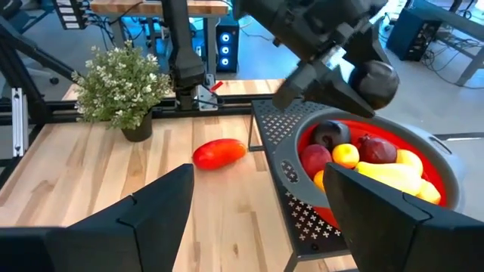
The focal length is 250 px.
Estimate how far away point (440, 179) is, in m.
0.30
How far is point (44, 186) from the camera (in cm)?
49.0
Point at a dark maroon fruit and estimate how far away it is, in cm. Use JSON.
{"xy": [376, 81], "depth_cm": 26.5}
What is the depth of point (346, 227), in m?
0.09
